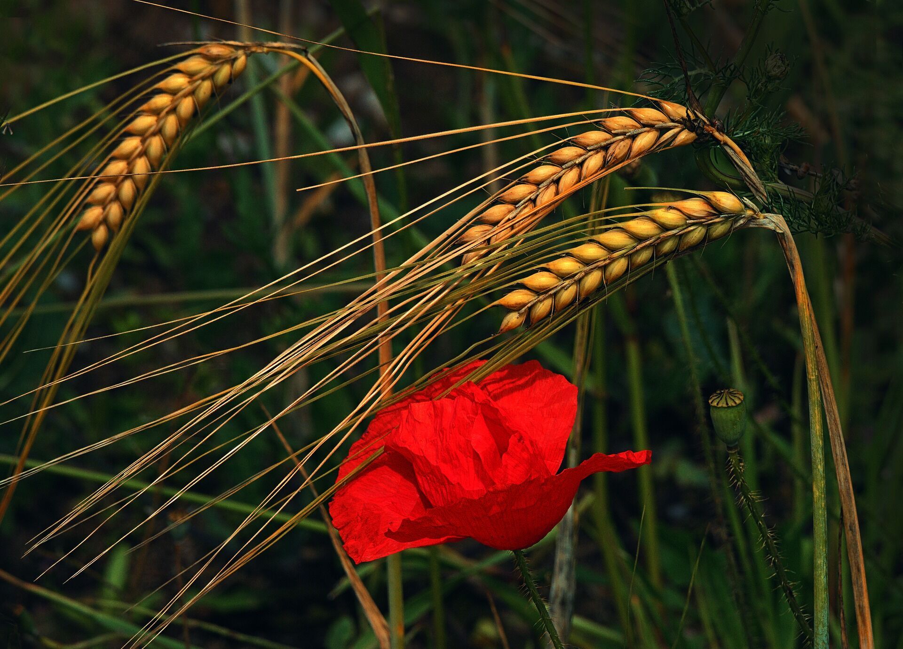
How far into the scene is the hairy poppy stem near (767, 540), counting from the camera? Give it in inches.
The camera is 12.2 inches from the hairy poppy stem near (767, 540).
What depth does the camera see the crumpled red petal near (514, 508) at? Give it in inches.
Estimated at 11.4 inches.
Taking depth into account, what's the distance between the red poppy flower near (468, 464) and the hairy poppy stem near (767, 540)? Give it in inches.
Close to 3.1 inches.
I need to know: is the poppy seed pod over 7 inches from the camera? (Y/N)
Y
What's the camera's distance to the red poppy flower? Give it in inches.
Its depth is about 12.2 inches.
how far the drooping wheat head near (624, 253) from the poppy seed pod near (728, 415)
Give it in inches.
About 2.1 inches apart.
